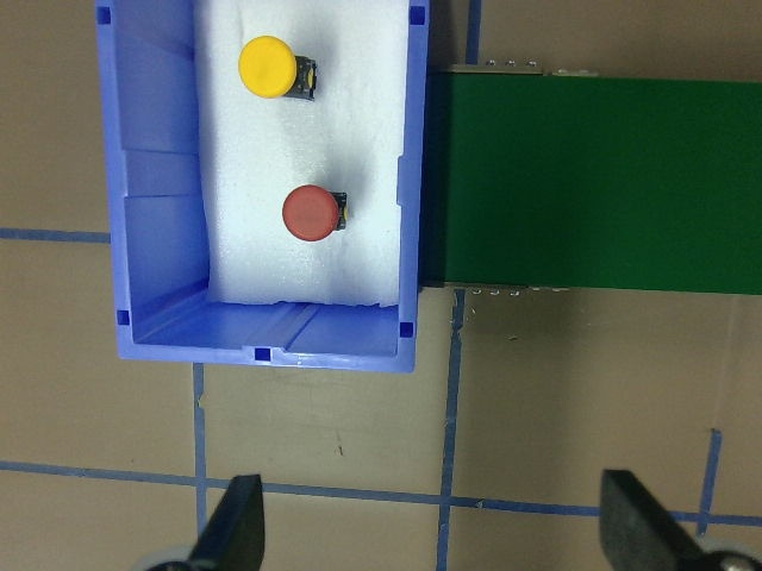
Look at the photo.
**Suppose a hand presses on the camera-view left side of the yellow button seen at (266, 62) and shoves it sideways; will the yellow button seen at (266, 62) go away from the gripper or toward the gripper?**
toward the gripper

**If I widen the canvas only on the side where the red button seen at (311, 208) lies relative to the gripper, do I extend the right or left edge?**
left

